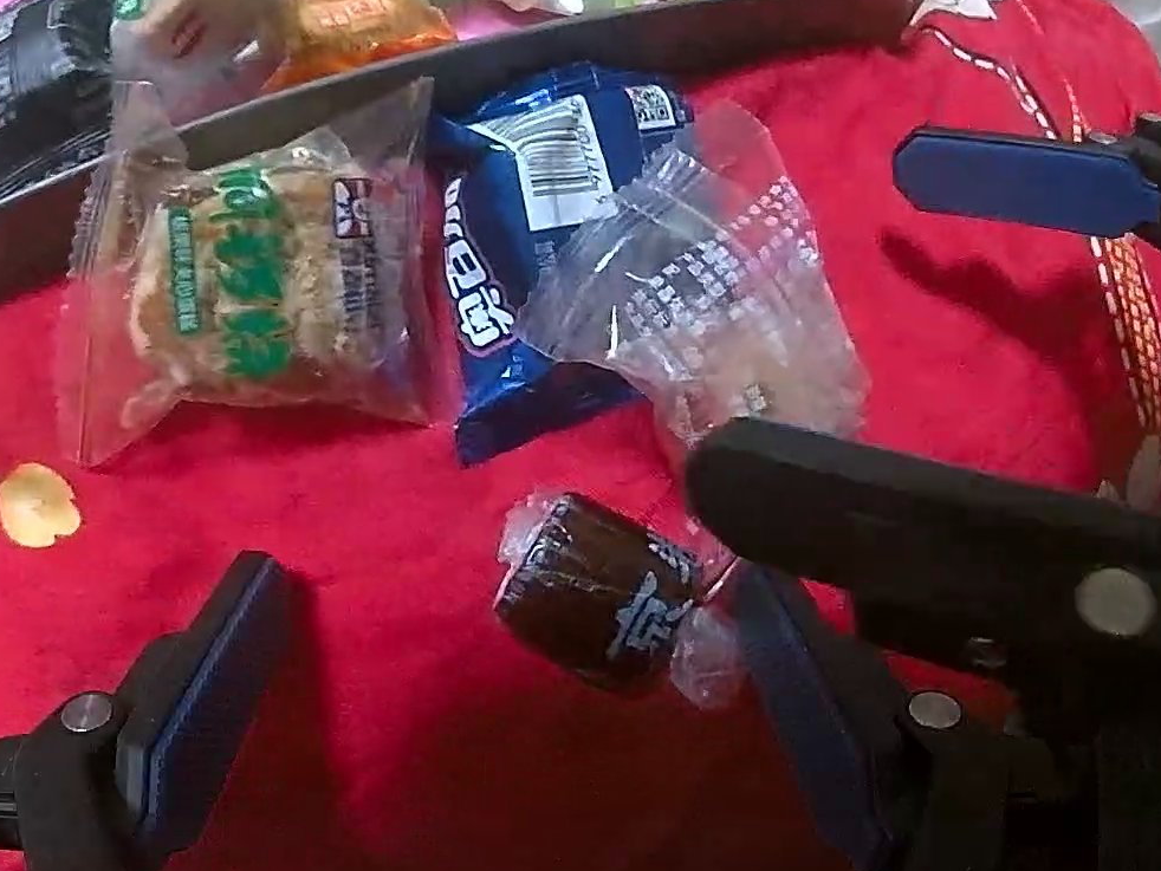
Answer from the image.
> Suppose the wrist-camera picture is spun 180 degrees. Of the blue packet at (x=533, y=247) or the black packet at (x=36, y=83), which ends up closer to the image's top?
the blue packet
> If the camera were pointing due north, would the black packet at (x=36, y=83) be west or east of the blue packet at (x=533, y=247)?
west
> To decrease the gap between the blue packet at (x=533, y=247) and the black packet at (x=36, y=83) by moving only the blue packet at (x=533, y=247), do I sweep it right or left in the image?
left
